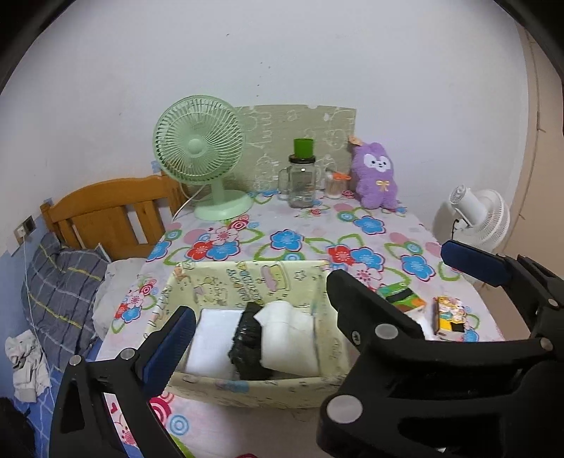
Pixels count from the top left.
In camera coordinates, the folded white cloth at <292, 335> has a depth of 229 millimetres.
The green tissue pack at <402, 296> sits 290 millimetres from the camera.
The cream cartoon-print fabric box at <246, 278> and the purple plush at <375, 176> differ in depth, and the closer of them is the cream cartoon-print fabric box.
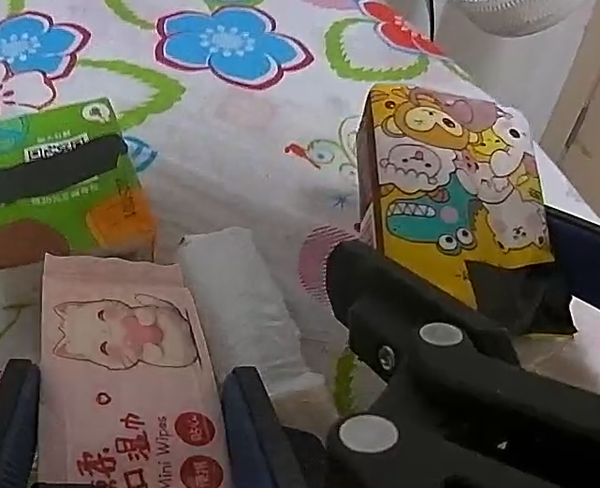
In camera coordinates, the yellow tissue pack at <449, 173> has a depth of 141 millimetres.
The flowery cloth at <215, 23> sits 300 millimetres from the camera.
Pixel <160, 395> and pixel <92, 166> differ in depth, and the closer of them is pixel <160, 395>.
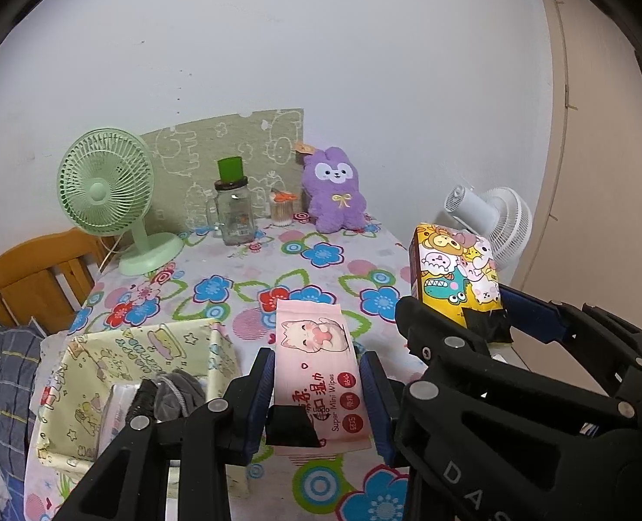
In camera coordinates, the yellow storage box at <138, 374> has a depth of 235 millimetres.
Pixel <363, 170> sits 709 millimetres from the camera.
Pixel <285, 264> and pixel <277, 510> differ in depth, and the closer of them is pixel <277, 510>.
